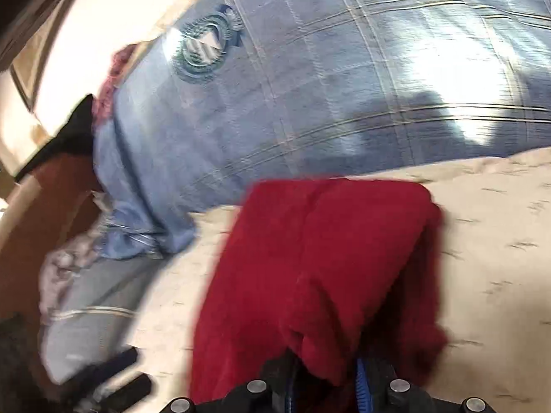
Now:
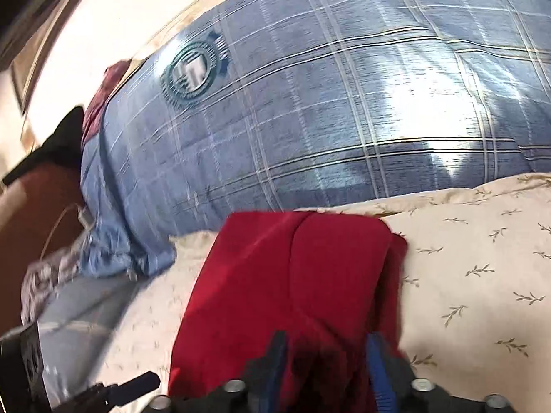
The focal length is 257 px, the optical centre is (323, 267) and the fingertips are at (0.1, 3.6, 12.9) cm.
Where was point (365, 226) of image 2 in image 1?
[404, 193]
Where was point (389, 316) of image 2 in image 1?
[428, 290]
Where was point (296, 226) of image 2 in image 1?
[324, 194]
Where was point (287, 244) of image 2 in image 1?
[314, 214]
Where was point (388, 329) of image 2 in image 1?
[430, 304]
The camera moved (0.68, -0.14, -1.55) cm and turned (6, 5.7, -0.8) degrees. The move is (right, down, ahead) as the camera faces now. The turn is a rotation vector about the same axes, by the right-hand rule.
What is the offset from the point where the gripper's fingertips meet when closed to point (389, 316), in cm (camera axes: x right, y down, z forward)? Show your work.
Same point in image 1: (428, 290)
Lens distortion: too large to triangulate
Depth: about 18.5 cm
Right of the camera: about 5.0 cm
Down from the camera: about 3.6 cm
Offset = (right, down, depth) - fingertips = (5.0, 3.6, 18.5) - (0.1, 3.6, 12.9) = (4.9, 0.0, 5.6) cm
Is that point where the fingertips would close? no
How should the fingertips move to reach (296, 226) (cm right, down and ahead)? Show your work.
Same point in image 1: (324, 194)
Lens distortion: small
With the camera's turn undone = (324, 194) rotated by (-6, -5.7, 0.8) degrees = (299, 222)
Parallax in y = 222 - 226 = -4 px, too small to triangulate
Depth: about 23.7 cm
Right of the camera = (x - centre x) * depth / focal length = (296 - 323) * 23.7 / 257 = -2.5 cm
Down from the camera = (y - centre y) * depth / focal length = (226 - 267) * 23.7 / 257 = -3.8 cm
Offset = (right, down, depth) - fingertips = (-2.5, -3.8, 23.7) - (0.1, 3.6, 12.9) = (-2.6, -7.4, 10.8) cm
Is that point where the fingertips would close? no
